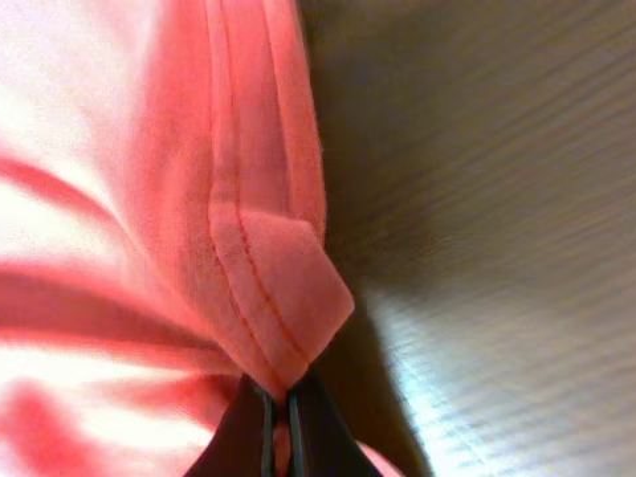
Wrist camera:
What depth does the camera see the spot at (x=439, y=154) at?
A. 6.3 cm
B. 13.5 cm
B.
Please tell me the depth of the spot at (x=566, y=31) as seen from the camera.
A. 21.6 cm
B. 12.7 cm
B.
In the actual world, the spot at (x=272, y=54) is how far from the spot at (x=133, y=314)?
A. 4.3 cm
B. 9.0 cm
B.
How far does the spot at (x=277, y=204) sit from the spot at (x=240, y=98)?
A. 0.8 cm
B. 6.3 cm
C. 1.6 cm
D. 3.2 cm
D.
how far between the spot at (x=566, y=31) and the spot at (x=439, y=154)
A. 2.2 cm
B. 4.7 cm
B.
